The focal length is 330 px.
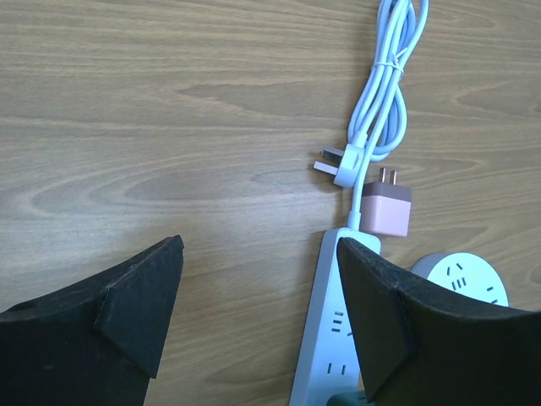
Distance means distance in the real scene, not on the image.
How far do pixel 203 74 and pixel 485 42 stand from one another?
0.346 metres

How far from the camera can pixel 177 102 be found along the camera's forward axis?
0.256 m

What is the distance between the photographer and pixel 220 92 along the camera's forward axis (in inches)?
10.58

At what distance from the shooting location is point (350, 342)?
260mm

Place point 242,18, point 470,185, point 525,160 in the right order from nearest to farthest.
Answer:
1. point 242,18
2. point 470,185
3. point 525,160

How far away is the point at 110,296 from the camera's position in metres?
0.086

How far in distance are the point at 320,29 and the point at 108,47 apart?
0.186 meters

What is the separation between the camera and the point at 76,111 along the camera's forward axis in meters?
0.230

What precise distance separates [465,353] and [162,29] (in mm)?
286

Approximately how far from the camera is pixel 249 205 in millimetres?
269

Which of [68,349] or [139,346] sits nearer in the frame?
[68,349]

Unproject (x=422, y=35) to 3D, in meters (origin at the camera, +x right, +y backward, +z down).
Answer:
(0.162, -0.355, -0.186)

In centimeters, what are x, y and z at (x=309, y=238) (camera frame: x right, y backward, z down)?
(3.2, -28.6, 2.6)

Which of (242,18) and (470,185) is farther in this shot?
(470,185)

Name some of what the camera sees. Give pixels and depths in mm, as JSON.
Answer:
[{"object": "pink adapter", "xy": [385, 211], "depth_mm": 284}, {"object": "strip", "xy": [334, 338], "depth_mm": 255}]

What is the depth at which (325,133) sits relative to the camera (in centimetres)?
30.0

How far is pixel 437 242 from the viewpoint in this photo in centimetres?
33.6

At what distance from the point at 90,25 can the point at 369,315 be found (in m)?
0.269
